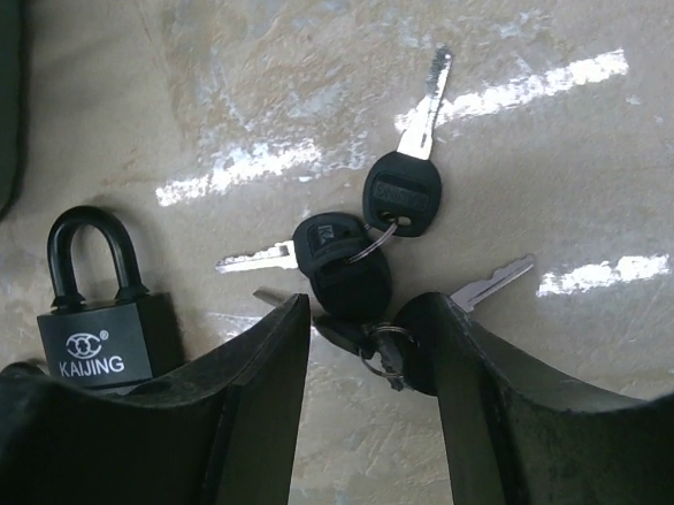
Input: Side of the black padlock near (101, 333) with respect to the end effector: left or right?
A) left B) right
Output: A) left
